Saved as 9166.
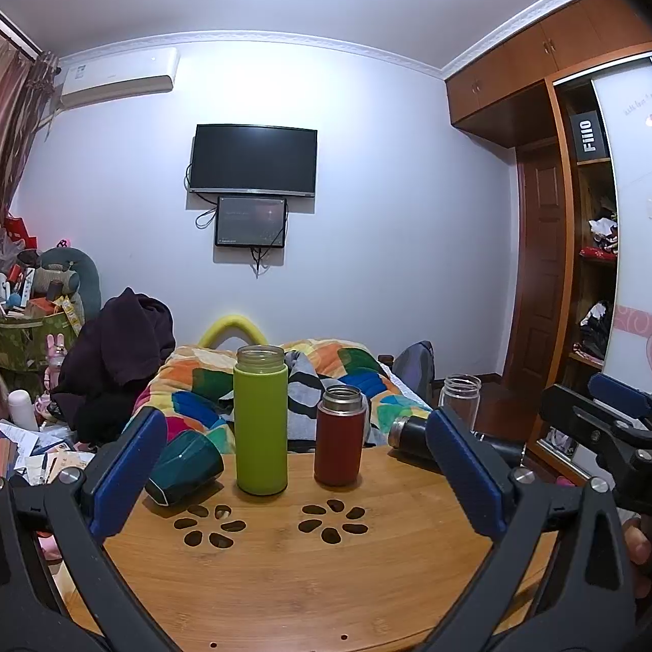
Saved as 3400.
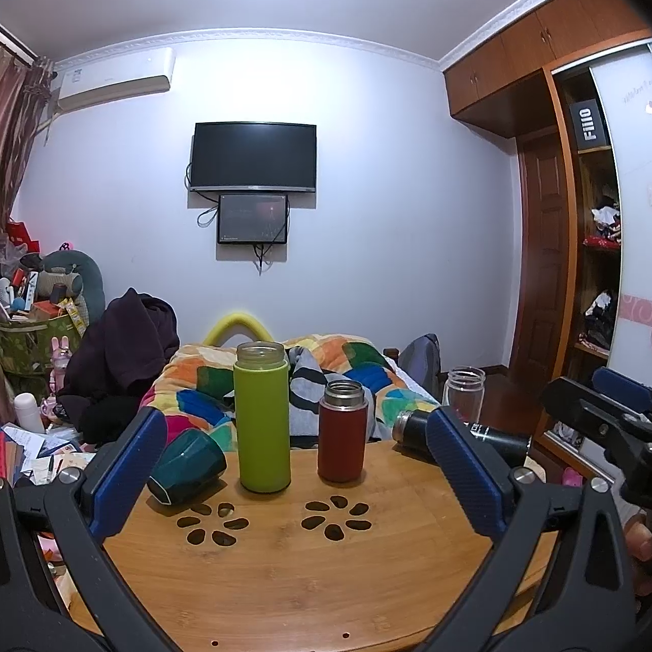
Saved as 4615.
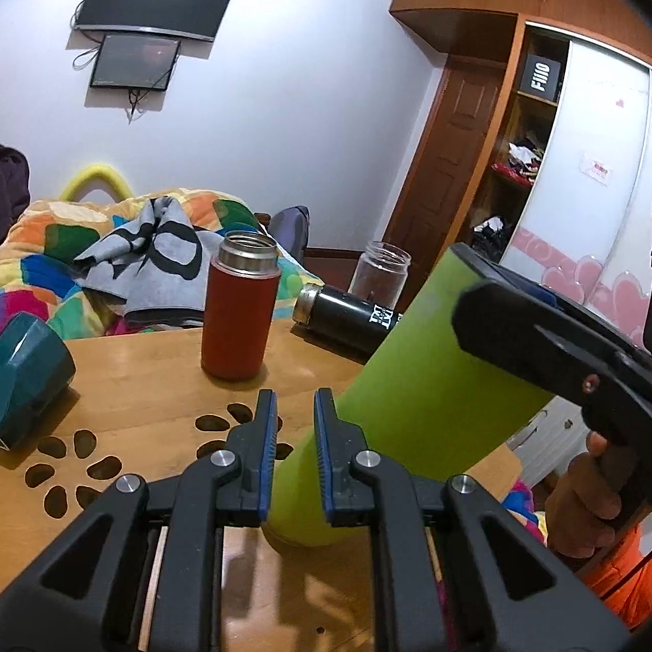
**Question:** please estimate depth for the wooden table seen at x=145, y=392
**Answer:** 0.24 m

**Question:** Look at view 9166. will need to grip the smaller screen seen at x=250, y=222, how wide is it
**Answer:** 0.40 m

